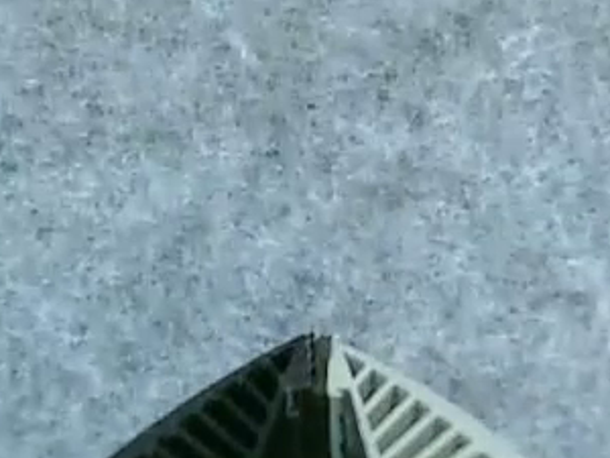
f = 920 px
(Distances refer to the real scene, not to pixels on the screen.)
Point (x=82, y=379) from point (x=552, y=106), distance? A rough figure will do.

73 millimeters

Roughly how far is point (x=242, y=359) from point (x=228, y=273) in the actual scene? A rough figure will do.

12 millimeters

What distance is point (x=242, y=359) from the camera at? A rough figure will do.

125 millimeters

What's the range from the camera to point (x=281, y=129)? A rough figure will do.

122 millimeters

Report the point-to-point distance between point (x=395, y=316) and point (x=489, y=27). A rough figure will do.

40 millimeters

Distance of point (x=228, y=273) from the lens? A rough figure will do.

125 millimeters

